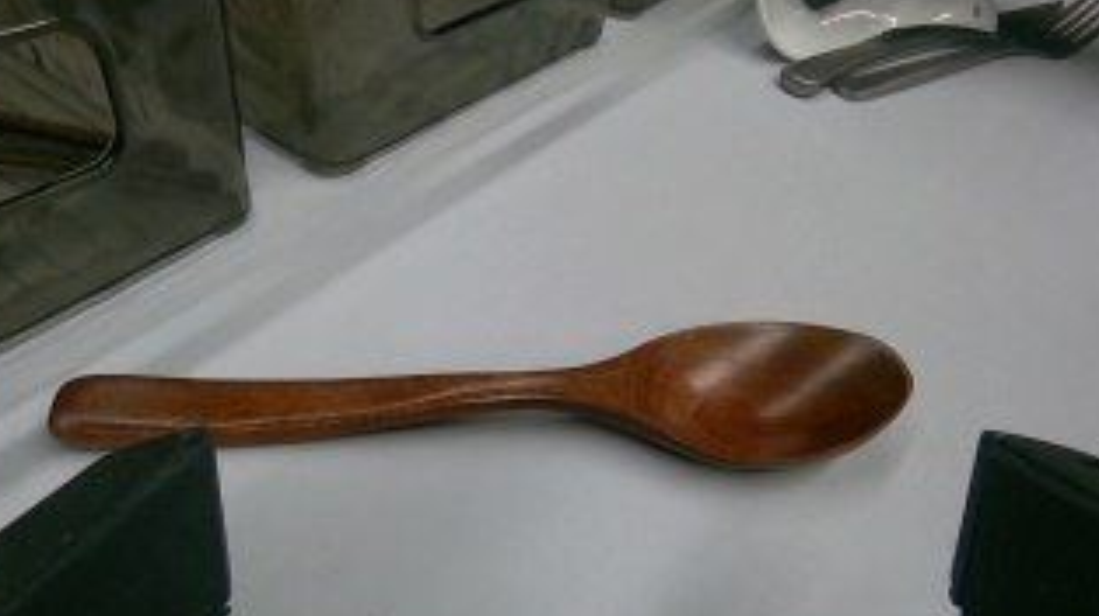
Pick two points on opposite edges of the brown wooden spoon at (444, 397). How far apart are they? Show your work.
Real size ≈ 18.1 cm
Edges: (57, 397), (908, 397)
Size in pixels = 908 − 57 = 851 px
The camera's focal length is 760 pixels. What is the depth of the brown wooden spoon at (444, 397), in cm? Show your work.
Distance = focal length × real size ÷ size in pixels = 760 × 18.1 ÷ 851 = 16.2 cm
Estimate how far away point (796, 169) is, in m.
0.261
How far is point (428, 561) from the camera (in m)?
0.149
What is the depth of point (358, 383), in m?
0.164
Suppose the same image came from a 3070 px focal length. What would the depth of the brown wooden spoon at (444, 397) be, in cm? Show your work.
Distance = focal length × real size ÷ size in pixels = 3070 × 18.1 ÷ 851 = 65.3 cm
